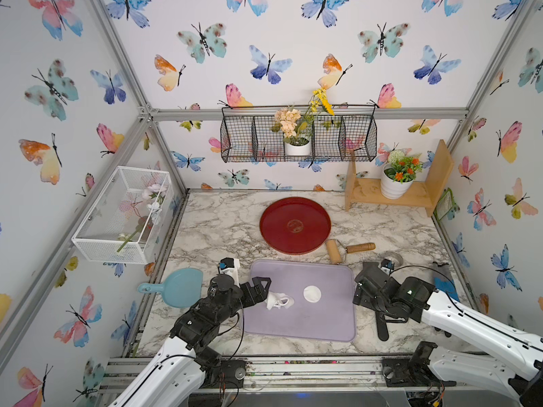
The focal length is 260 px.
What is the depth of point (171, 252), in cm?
102.7
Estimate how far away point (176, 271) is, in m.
0.96
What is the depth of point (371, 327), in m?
0.84
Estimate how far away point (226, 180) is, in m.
1.23
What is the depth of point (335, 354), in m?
0.80
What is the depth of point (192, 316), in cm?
58.3
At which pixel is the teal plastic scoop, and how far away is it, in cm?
(179, 288), 92.1 cm
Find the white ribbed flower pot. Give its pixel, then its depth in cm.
(391, 189), 105.9 cm
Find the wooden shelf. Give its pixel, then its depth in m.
(368, 192), 1.130 m
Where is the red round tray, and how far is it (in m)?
(294, 225), 1.105 m
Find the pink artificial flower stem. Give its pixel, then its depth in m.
(155, 209), 0.717 m
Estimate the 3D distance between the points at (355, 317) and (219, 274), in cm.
48.4
